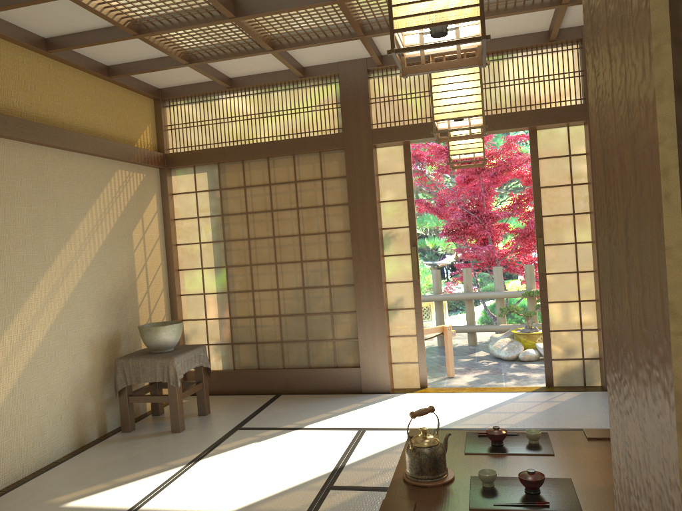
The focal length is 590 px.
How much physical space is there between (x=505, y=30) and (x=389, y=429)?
3273mm

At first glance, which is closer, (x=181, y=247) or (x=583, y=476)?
(x=583, y=476)

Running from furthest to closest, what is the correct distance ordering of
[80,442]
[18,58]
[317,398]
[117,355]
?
1. [317,398]
2. [117,355]
3. [80,442]
4. [18,58]

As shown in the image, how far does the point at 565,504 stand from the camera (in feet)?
7.12

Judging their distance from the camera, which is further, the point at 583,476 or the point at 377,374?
the point at 377,374

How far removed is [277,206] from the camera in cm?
557

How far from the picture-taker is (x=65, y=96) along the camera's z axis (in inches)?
177

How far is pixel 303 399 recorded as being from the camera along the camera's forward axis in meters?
5.27

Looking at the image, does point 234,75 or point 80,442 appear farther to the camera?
point 234,75

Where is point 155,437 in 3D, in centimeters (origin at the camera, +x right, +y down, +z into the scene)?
(-141, 138, 448)

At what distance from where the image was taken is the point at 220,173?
5696mm

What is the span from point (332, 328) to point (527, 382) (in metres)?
1.97

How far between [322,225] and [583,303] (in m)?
2.39

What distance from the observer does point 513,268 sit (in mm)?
8466

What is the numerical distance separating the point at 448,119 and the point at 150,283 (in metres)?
3.78

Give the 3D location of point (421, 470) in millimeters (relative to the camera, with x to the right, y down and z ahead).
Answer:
(336, 892, 2452)

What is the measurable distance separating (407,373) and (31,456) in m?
3.08

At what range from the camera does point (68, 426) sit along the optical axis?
14.1 feet

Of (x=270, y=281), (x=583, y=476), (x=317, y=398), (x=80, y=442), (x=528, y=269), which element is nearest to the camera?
(x=583, y=476)

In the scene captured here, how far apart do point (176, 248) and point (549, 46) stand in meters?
3.87

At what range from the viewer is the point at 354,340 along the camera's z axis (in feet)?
17.8

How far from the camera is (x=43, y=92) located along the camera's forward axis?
428 cm

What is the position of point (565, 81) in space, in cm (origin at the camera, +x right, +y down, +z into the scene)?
(187, -145, 493)
